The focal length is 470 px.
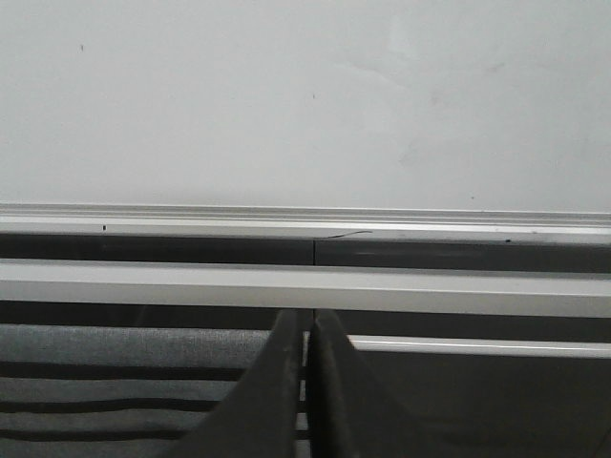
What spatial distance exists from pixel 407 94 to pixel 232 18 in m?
0.080

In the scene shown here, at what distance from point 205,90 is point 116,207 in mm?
85

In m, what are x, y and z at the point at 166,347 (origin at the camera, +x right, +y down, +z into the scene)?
(-0.092, 0.091, 0.313)

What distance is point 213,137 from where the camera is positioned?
221 mm

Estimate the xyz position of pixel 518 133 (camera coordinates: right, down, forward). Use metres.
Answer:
(0.095, -0.034, 0.211)

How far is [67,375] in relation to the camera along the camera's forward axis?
1.080 feet

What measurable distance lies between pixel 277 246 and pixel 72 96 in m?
0.123

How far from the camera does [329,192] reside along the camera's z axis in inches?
9.26

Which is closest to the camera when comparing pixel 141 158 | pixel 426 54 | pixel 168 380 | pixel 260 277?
pixel 426 54

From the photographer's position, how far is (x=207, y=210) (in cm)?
24.6

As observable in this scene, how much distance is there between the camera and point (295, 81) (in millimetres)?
204

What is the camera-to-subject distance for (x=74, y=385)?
333mm

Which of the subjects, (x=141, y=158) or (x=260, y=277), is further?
(x=260, y=277)

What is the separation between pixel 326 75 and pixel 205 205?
92 millimetres

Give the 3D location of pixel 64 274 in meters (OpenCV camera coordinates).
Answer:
(-0.143, 0.038, 0.281)

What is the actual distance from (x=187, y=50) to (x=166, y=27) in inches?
0.47

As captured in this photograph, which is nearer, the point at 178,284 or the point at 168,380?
the point at 178,284

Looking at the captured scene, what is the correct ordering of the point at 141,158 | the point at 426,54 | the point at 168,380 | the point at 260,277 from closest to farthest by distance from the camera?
the point at 426,54
the point at 141,158
the point at 260,277
the point at 168,380

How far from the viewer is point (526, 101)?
20.3 cm

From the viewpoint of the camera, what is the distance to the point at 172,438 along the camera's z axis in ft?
1.205

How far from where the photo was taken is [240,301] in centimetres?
27.9

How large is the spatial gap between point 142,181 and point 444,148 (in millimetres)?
148

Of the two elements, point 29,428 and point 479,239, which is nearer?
point 479,239
